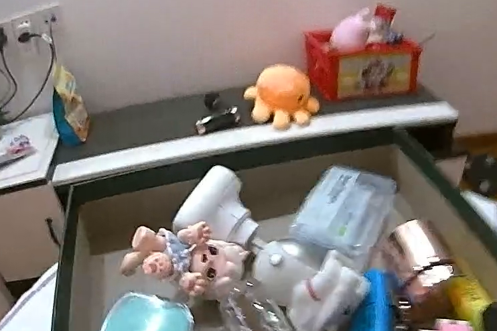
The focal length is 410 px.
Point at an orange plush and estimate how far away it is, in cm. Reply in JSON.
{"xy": [282, 96], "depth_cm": 103.7}
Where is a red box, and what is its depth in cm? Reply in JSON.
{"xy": [378, 69], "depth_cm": 109.7}
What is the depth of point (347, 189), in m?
0.30
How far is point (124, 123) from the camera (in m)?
1.19
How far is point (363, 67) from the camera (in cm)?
109.0
